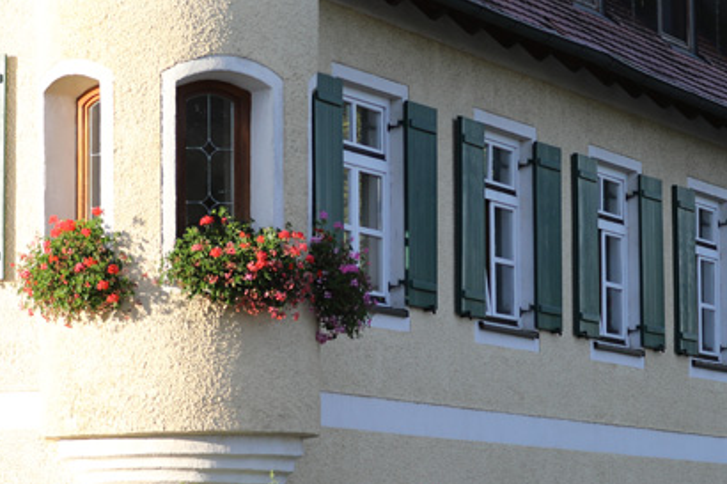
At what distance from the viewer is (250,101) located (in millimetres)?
14965

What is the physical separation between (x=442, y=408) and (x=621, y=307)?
3.52 m

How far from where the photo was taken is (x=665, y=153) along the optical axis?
21142 mm

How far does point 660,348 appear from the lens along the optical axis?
814 inches

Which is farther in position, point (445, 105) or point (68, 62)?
point (445, 105)

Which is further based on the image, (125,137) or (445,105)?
(445,105)

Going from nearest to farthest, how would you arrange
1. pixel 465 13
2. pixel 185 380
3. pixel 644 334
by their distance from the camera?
pixel 185 380 < pixel 465 13 < pixel 644 334

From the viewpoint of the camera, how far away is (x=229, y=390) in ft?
47.2

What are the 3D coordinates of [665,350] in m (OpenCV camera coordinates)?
(2.64, 0.94, 20.81)

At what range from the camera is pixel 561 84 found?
19.3 metres

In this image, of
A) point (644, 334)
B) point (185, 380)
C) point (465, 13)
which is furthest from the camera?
point (644, 334)

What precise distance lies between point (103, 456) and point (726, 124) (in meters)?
9.20

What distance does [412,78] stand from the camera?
56.3 feet

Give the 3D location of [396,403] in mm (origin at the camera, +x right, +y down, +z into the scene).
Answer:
(227, 1117, 16586)

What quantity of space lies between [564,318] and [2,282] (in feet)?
17.7

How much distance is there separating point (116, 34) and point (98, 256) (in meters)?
1.36

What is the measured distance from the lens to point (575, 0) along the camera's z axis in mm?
20586

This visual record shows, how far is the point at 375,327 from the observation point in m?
16.3

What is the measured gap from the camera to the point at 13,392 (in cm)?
1524

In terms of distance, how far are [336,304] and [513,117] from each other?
433 cm

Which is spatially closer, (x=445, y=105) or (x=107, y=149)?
(x=107, y=149)

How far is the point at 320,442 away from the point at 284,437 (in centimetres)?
95

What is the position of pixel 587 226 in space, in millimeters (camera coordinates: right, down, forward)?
(1825, -131, 19452)
